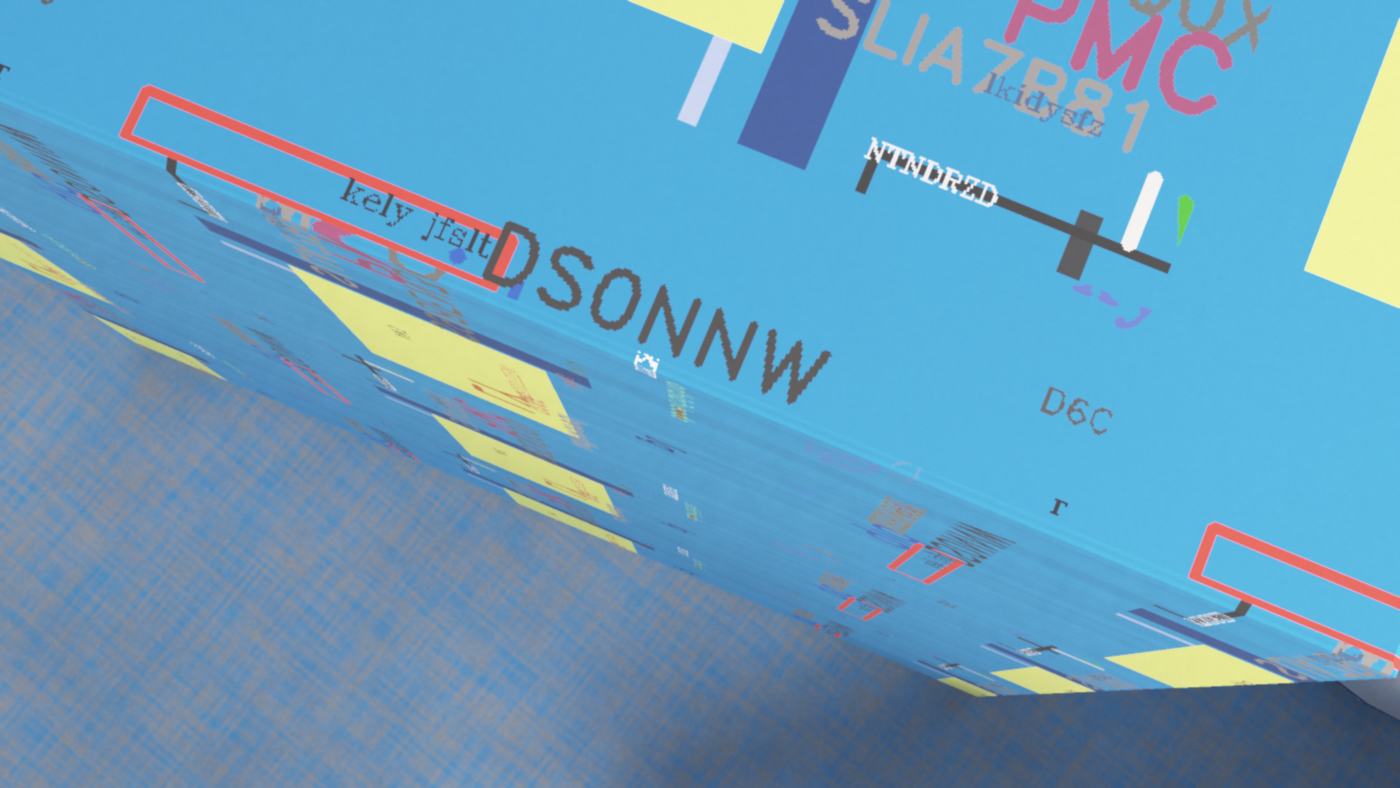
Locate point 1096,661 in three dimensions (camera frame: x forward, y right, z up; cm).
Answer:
(19.9, 4.1, -2.8)

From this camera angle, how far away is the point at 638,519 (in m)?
0.27

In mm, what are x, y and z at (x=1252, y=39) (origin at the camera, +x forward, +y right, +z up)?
(137, 40, 25)

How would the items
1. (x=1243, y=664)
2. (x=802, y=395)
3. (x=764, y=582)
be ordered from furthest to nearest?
(x=764, y=582)
(x=1243, y=664)
(x=802, y=395)

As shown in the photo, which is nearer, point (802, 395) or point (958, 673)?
point (802, 395)

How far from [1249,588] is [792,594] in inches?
6.15

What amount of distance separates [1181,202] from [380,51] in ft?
0.19

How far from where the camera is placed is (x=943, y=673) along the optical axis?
316mm

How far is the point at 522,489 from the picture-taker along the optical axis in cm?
30.5

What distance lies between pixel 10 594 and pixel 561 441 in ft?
0.58

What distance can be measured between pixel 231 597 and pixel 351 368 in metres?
0.13

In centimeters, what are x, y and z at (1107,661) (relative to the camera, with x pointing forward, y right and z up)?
(19.5, 4.2, -2.7)

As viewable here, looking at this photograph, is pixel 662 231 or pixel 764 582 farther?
pixel 764 582

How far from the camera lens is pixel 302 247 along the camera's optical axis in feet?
0.48

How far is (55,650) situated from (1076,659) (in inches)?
8.19

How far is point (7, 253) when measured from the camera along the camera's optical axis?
0.890ft

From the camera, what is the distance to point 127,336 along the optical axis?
343mm

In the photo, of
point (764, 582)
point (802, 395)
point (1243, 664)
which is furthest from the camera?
point (764, 582)

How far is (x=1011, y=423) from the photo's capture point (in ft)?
0.43

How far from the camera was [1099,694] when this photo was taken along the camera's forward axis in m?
0.34

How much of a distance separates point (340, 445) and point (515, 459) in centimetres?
10.2

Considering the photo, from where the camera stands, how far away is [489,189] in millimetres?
135
